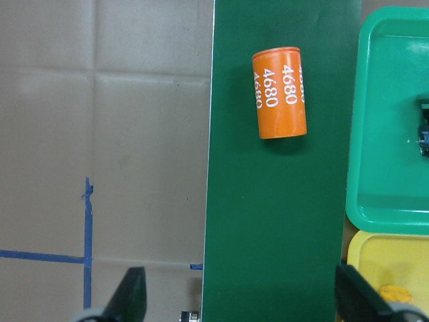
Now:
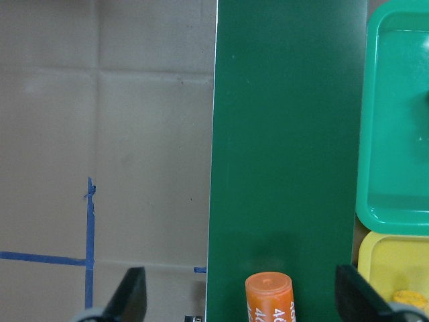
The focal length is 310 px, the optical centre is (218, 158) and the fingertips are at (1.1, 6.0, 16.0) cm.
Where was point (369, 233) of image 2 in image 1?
[358, 232]
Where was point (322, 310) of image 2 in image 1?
[313, 307]
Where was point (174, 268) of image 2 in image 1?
[171, 265]
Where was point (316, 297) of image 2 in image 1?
[308, 294]
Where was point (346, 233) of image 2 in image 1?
[337, 233]
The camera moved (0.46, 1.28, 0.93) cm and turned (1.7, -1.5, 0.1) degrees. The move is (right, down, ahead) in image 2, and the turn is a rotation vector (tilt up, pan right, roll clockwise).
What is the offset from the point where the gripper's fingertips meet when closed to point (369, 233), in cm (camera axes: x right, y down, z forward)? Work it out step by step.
Same point in image 1: (358, 232)
Lens distortion: small, but the parallax is too slight for a reliable depth
Depth by eye ≈ 35.7 cm
Right of the camera = (x − centre x) × depth / focal length = (369 − 218) × 35.7 / 310 = 17.4 cm
Down from the camera = (y − centre y) × depth / focal length = (233 − 158) × 35.7 / 310 = 8.6 cm
Offset = (right, down, depth) − fingertips = (17.4, 8.6, 35.7) − (1.1, 6.0, 16.0) = (16.3, 2.6, 19.7) cm
If I closed now, would that point be between the fingertips? no
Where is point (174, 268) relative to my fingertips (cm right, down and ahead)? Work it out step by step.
Same point in image 1: (171, 265)
Lens distortion: small
Corrected for the turn = (171, 265) rotated by (-1.7, 1.5, -0.1) degrees = (179, 275)
Parallax in y = 275 − 268 = 7 px, too small to triangulate
Depth by eye ≈ 40.0 cm
Right of the camera = (x − centre x) × depth / focal length = (174 − 218) × 40.0 / 310 = -5.7 cm
Down from the camera = (y − centre y) × depth / focal length = (268 − 158) × 40.0 / 310 = 14.2 cm
Offset = (right, down, depth) − fingertips = (-5.7, 14.2, 40.0) − (1.1, 6.0, 16.0) = (-6.8, 8.2, 24.0) cm
If I closed now, would that point be between the fingertips? no
